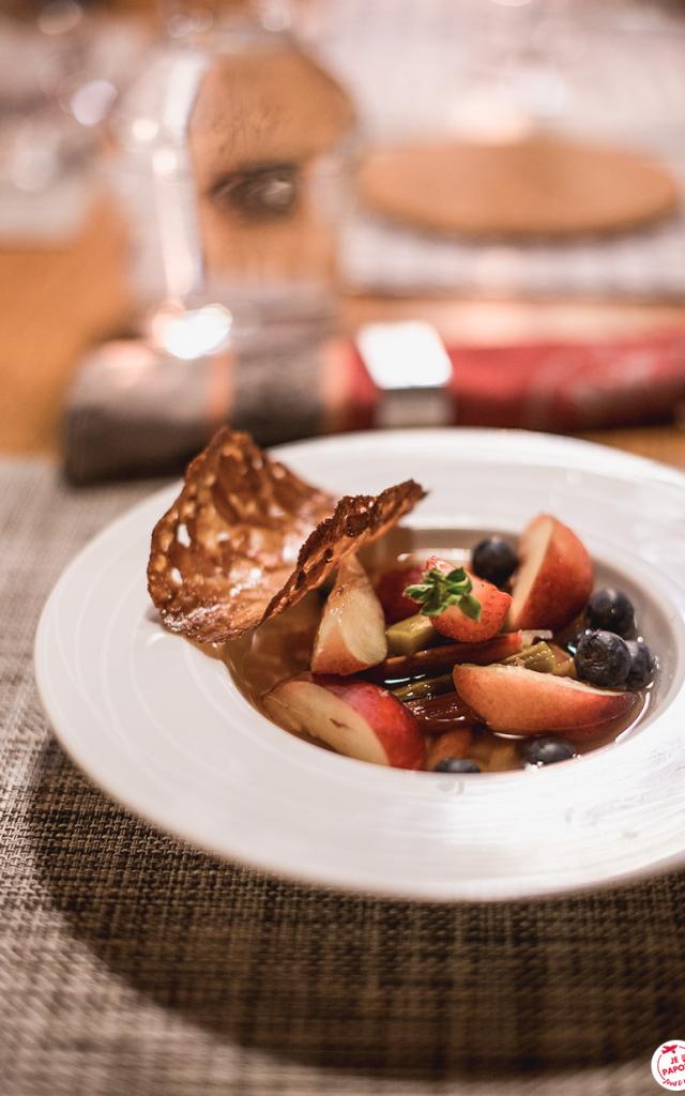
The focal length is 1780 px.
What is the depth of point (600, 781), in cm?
52.6
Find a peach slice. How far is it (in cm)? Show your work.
Pixel: (536, 699)
Edge pixels: (455, 686), (628, 711)
Size in pixels = √((628 − 455)² + (711 − 686)²) = 175 px
Actual size ≈ 5.7 cm
Depth = focal length × actual size / size in pixels = 1780 × 5.7 / 175 = 58.0 cm
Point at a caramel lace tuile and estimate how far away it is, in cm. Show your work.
Pixel: (254, 539)
Edge pixels: (148, 581), (411, 481)
Size in pixels = √((411 − 148)² + (581 − 481)²) = 281 px
Actual size ≈ 10.1 cm
Depth = focal length × actual size / size in pixels = 1780 × 10.1 / 281 = 64.0 cm
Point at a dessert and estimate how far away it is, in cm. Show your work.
Pixel: (398, 623)
Edge pixels: (152, 539), (643, 711)
Size in pixels = √((643 − 152)² + (711 − 539)²) = 520 px
Actual size ≈ 17.7 cm
Depth = focal length × actual size / size in pixels = 1780 × 17.7 / 520 = 60.6 cm
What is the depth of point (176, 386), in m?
0.826
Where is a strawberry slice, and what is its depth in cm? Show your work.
Pixel: (459, 602)
Edge pixels: (422, 581), (501, 626)
Size in pixels = √((501 − 422)² + (626 − 581)²) = 91 px
Actual size ≈ 3.0 cm
Depth = focal length × actual size / size in pixels = 1780 × 3.0 / 91 = 58.7 cm
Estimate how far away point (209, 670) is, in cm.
57.6
